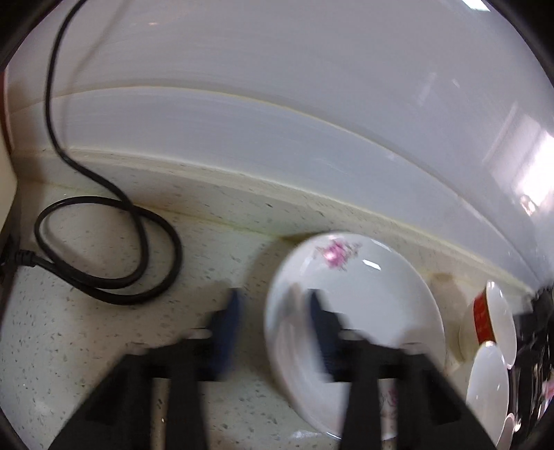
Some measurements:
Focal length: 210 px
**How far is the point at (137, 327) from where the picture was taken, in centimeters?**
~8.7 cm

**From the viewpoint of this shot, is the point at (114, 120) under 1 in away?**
no

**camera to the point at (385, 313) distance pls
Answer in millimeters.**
~128 mm

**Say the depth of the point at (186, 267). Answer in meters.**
~0.115 m

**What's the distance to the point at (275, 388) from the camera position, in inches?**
~3.6 in

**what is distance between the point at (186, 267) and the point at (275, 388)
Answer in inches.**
~3.3 in

